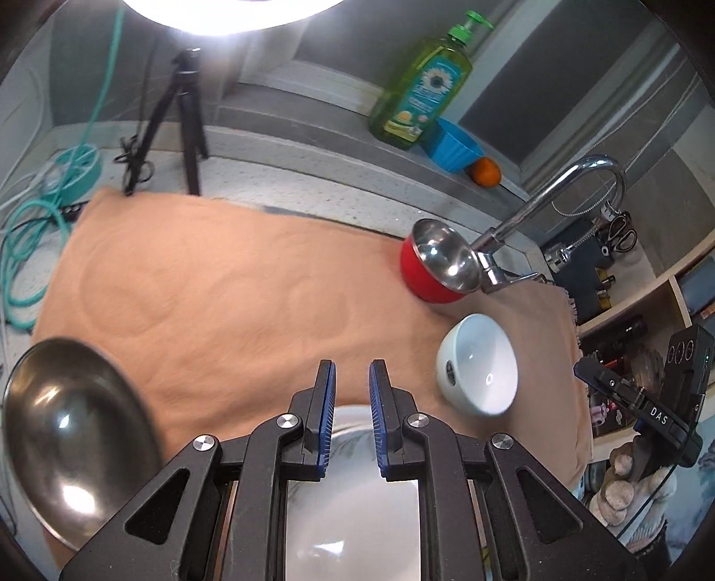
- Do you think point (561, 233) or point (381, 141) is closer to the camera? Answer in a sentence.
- Of point (561, 233) and point (381, 141), nearest the camera position is point (381, 141).
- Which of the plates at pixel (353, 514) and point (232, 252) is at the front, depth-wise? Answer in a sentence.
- Between point (232, 252) and the plates at pixel (353, 514), the nearer to the camera turns out to be the plates at pixel (353, 514).
